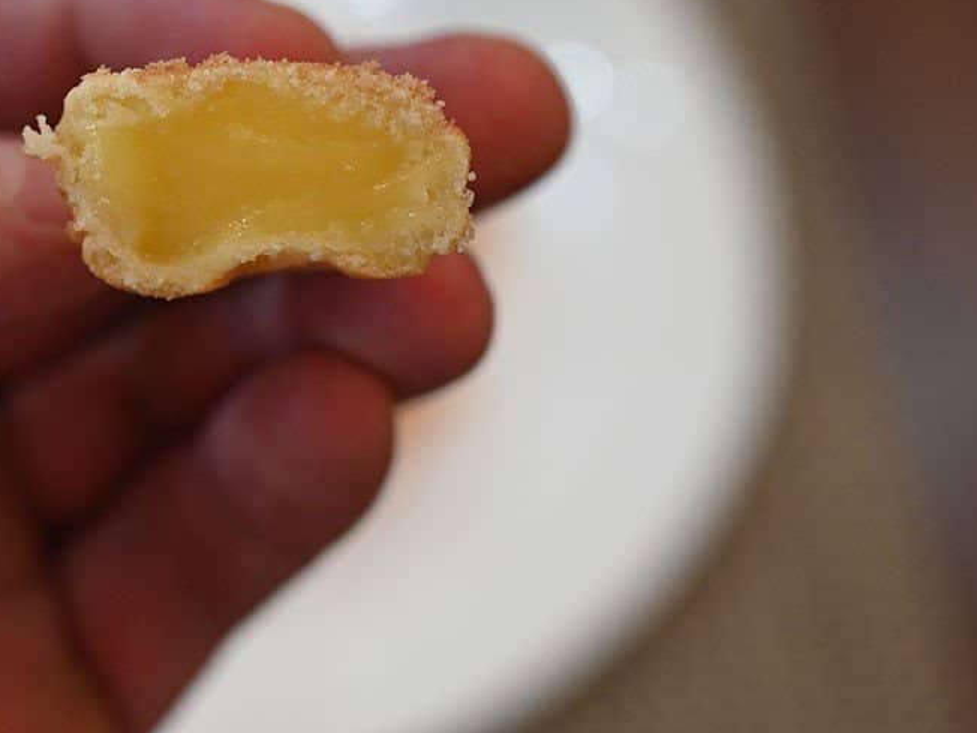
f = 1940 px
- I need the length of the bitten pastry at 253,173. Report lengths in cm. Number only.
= 4.0
